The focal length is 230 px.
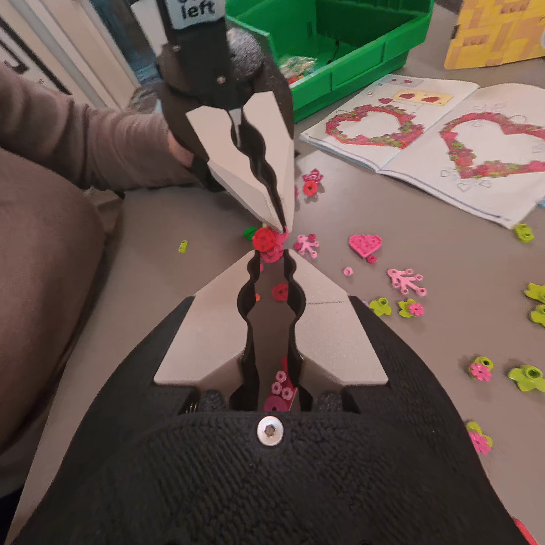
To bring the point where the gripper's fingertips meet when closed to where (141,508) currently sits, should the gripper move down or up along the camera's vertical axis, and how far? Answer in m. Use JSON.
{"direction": "down", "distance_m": 0.055}

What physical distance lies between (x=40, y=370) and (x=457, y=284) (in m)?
0.35

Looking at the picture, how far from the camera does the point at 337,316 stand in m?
0.09

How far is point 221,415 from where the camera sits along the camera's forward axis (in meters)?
0.05

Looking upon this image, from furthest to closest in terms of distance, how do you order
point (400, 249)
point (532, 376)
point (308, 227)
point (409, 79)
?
point (409, 79), point (308, 227), point (400, 249), point (532, 376)

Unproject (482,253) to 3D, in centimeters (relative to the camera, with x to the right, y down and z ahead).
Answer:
(16.2, -1.4, 17.7)

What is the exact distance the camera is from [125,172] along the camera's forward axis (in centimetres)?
31.9

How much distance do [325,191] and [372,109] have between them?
151 millimetres

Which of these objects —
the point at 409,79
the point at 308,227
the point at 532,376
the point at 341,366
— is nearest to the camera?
the point at 341,366

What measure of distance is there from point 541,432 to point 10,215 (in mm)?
397

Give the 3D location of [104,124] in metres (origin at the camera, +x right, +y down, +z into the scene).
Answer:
(-0.214, -0.190, 0.292)

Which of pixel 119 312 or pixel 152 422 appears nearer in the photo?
pixel 152 422

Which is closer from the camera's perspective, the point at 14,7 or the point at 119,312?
the point at 119,312

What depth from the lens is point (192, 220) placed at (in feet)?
0.94

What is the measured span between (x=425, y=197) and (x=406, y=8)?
0.29m

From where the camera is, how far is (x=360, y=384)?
0.06 m

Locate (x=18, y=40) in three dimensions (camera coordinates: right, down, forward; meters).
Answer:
(-0.735, -0.673, 0.662)

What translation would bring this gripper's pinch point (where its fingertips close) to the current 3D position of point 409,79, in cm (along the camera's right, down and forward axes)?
(18.6, -24.7, 15.6)

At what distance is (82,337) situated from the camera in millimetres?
236

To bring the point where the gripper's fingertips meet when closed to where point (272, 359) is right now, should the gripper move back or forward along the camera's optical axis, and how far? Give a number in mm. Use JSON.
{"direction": "forward", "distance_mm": 24}

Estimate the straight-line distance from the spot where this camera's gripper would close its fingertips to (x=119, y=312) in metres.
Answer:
0.19

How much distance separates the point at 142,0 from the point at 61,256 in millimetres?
3866

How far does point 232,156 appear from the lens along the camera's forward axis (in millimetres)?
145

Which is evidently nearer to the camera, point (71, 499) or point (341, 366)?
point (71, 499)

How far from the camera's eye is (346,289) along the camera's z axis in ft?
0.62

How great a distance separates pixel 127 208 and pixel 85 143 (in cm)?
9.2

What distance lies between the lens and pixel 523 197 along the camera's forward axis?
189 millimetres
